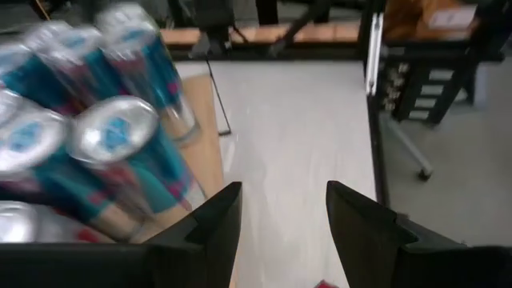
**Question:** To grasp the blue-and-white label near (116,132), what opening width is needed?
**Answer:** Side to side, the width of the blue-and-white label near (116,132) is about 1.6 cm.

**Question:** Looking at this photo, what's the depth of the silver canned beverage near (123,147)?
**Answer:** The silver canned beverage near (123,147) lies at roughly 14.9 cm from the camera.

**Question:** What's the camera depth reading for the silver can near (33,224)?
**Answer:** The camera's distance to the silver can near (33,224) comes out to 13.7 cm.

